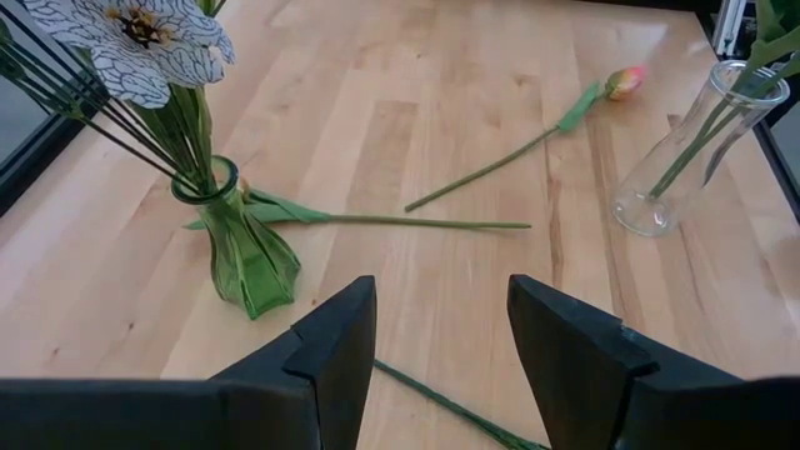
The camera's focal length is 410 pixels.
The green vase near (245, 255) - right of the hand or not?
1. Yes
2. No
2

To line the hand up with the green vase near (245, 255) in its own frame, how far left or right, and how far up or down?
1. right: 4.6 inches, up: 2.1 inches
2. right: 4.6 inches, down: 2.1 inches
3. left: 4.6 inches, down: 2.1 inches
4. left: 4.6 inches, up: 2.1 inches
3

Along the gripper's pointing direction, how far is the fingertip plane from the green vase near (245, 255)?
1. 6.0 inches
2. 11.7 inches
1

